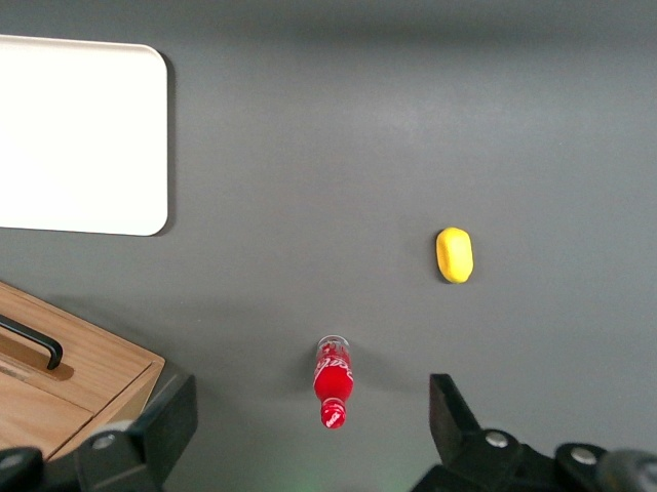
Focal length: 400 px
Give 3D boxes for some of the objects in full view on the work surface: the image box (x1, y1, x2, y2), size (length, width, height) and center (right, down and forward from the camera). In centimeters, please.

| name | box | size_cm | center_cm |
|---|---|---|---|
| red soda bottle | [313, 335, 353, 429] | [4.8, 3.1, 19.2] | [0.6, 16.7, 52.4] |
| yellow oval object | [436, 228, 473, 283] | [7.6, 4.5, 3.9] | [18.2, 1.2, 58.0] |

